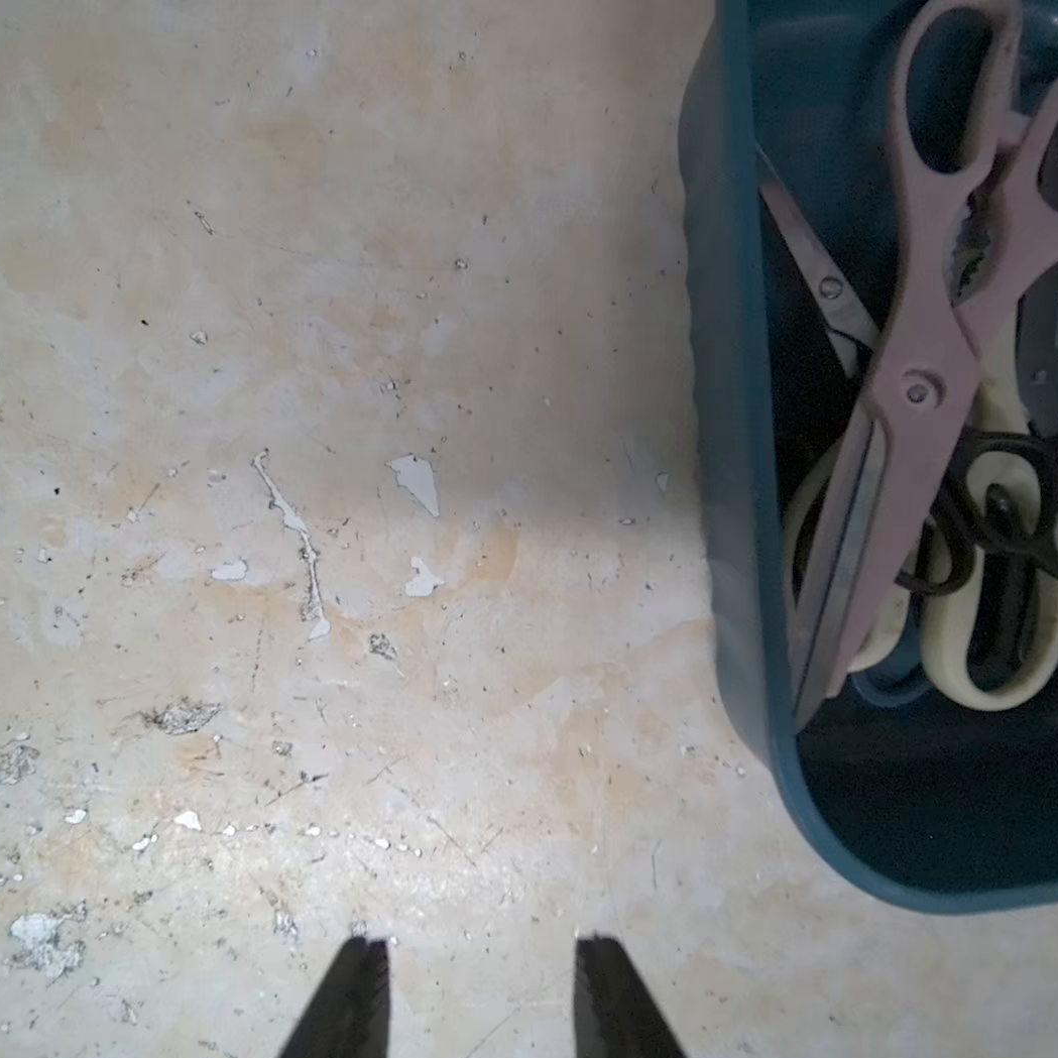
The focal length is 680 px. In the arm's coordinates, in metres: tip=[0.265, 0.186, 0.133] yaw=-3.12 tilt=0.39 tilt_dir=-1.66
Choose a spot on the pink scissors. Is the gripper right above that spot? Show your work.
Pink scissors: at (921, 384)
Where the gripper would land: (452, 730)
Gap right in the picture: about 0.118 m
Gap up in the picture: about 0.095 m
Picture right, in the arm's axes = (cos(yaw), sin(yaw)) = (cos(-3.12), sin(-3.12)) = (-1.000, -0.022)
Picture up, in the arm's axes = (-sin(yaw), cos(yaw)) = (0.022, -1.000)
Move = gap right * picture right + gap up * picture up = 0.118 * (-1.000, -0.022) + 0.095 * (0.022, -1.000) = (-0.116, -0.098) m
Goal = tip + move = (0.265, 0.186) + (-0.116, -0.098) = (0.149, 0.088) m
Length of the move = sqrt((-0.116)^2 + (-0.098)^2) = 0.152 m
Lined up (within 0.02 m)? 0.152 >= 0.02, so no
